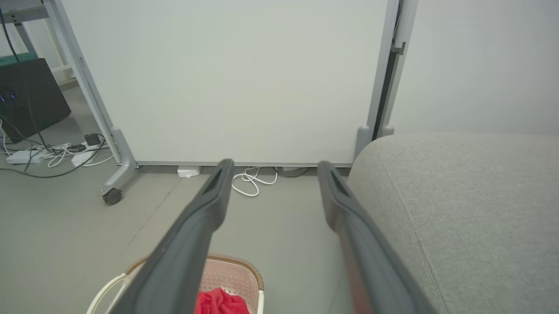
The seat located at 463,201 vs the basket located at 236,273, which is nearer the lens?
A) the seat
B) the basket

A

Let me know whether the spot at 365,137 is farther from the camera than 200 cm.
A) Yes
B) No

B

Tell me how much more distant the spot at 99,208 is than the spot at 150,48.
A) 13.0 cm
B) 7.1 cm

A

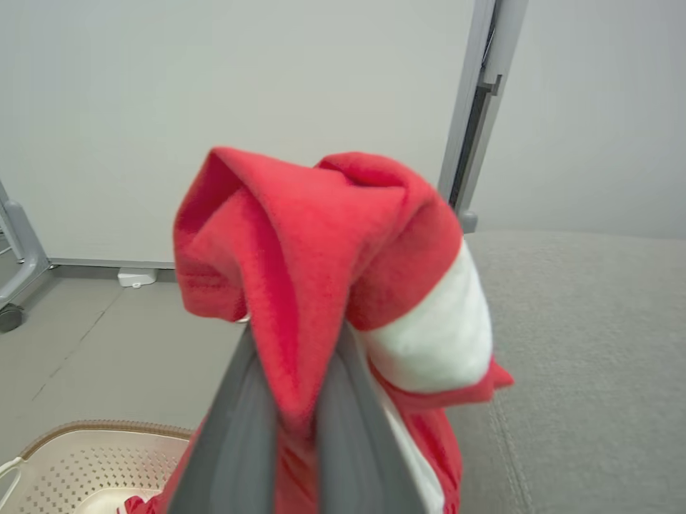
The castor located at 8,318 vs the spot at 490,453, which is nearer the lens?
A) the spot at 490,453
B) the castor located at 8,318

A

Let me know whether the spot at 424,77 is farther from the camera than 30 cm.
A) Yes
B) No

A

